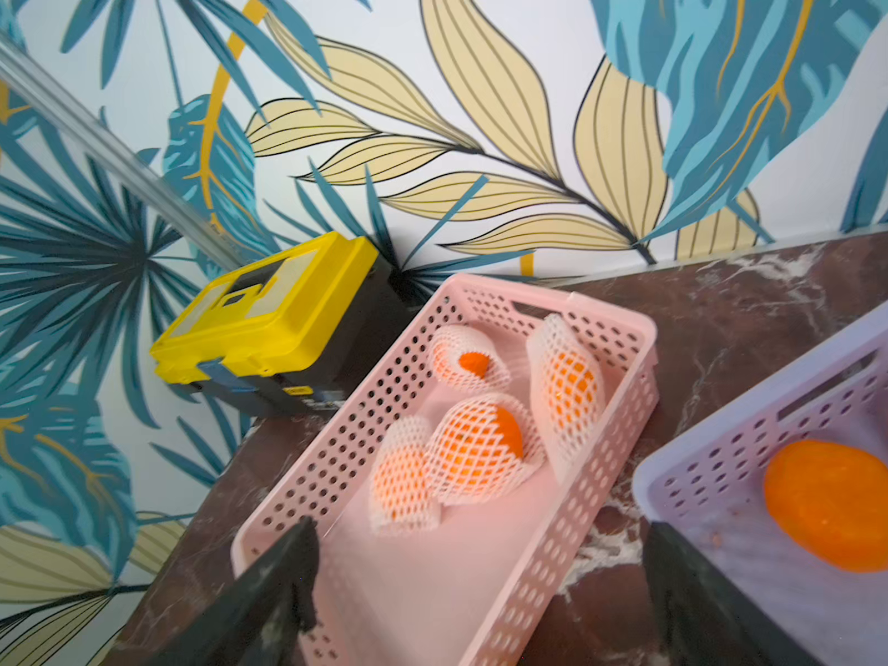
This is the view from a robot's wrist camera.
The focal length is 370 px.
Q1. Bucketing x into two bins where bin 0 is the right half, which does the orange at pixel 839,505 fall in, column 1 or column 0?
A1. column 0

Q2. If you ran np.flipud on the photo, which side would the orange at pixel 839,505 appear on, right or left?
A2. right

